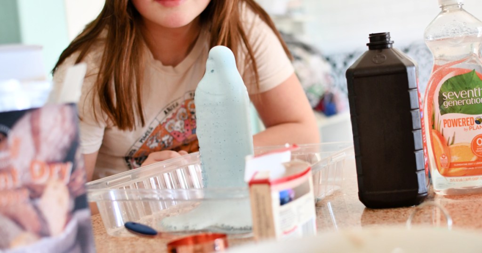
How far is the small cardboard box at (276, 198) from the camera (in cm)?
50.0
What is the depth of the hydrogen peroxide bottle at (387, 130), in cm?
67.3
